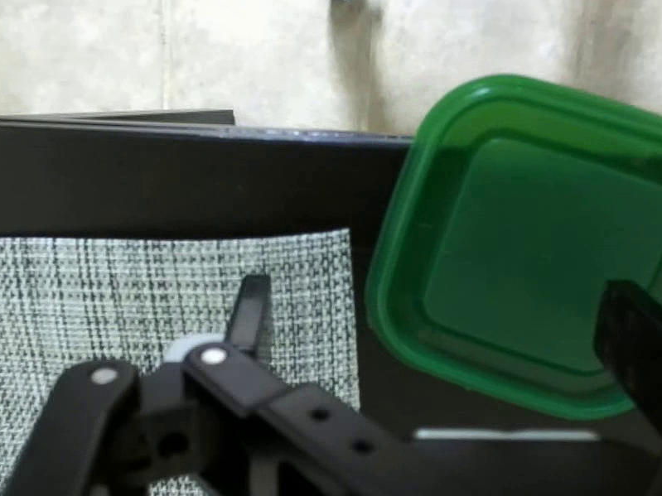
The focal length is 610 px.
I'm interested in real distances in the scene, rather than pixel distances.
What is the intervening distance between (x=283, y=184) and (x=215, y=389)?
0.084 meters

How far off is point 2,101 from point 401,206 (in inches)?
38.71

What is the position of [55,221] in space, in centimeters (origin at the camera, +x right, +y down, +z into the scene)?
(-8.6, -0.8, 18.7)

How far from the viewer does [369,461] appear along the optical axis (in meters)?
0.082

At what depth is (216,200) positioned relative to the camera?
180 mm

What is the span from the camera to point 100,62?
3.023 feet

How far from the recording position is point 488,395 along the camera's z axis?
0.603ft

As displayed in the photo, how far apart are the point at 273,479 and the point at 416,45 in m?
0.834

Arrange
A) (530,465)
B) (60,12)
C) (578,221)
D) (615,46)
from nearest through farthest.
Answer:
(530,465) < (578,221) < (615,46) < (60,12)

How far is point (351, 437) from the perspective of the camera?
8.7cm

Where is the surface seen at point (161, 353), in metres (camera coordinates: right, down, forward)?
(-0.053, 0.033, 0.191)

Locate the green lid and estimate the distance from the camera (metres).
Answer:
(540, 248), 0.172 metres

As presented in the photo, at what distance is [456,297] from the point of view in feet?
0.587

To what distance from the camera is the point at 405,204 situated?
0.171m

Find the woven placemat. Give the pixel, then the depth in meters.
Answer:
(31, 297), 0.192 meters

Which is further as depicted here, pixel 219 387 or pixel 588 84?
pixel 588 84

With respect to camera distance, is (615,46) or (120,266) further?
(615,46)

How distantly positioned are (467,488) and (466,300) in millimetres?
107

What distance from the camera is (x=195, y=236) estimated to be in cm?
18.4
